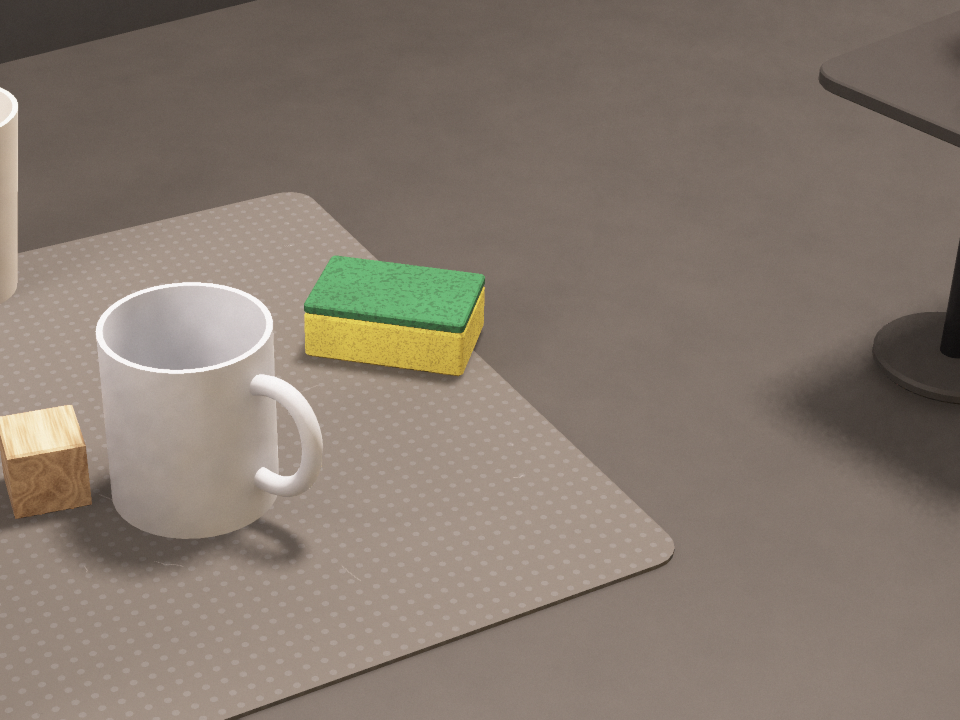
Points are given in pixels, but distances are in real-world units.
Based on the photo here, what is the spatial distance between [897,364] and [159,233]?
45.4 centimetres

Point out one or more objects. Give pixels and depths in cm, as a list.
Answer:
- cube (44, 461): 92.0 cm
- sponge (395, 315): 103.9 cm

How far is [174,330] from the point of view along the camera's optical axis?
95.2cm

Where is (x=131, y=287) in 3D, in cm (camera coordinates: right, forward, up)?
(-20.5, 112.5, 4.3)

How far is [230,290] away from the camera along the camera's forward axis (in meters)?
0.937

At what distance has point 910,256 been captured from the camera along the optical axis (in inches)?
46.66

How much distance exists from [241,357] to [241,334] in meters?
0.063

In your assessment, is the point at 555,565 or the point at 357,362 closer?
the point at 555,565

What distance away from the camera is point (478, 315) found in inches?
42.28

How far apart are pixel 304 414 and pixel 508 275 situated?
11.58 inches

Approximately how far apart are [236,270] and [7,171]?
5.96 inches

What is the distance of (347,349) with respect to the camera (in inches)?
41.57

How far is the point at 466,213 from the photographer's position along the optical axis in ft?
4.001

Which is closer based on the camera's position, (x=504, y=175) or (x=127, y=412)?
(x=127, y=412)

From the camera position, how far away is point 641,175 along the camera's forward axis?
127.1cm

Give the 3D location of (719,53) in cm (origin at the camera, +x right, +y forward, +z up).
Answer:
(18.2, 144.8, 23.3)

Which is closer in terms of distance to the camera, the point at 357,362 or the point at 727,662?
the point at 727,662

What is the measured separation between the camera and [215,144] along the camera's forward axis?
4.250 feet
